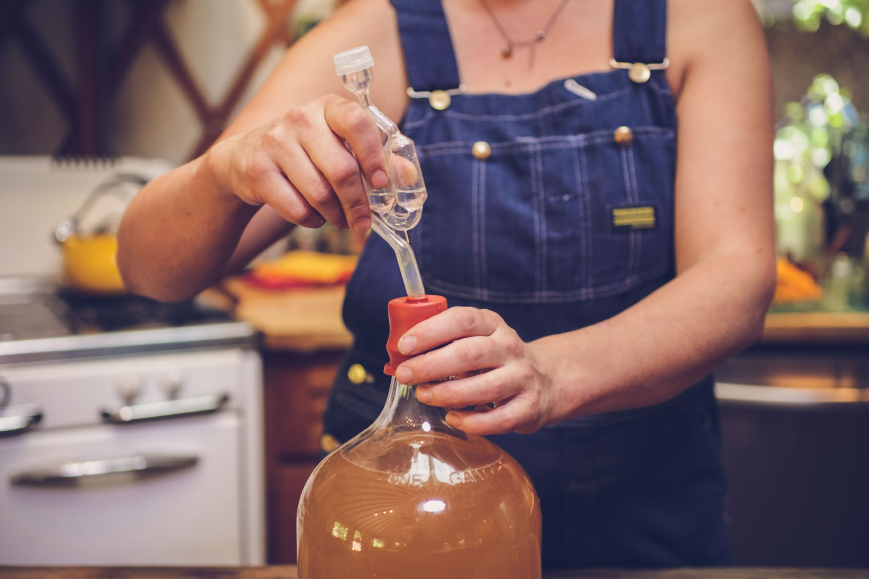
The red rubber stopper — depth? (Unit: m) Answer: 0.68
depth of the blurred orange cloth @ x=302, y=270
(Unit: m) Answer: 1.79
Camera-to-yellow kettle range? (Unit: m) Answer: 1.57
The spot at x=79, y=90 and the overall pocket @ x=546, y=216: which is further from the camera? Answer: spot at x=79, y=90
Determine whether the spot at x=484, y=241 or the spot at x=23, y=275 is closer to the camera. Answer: spot at x=484, y=241
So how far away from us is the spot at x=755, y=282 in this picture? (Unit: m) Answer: 0.86
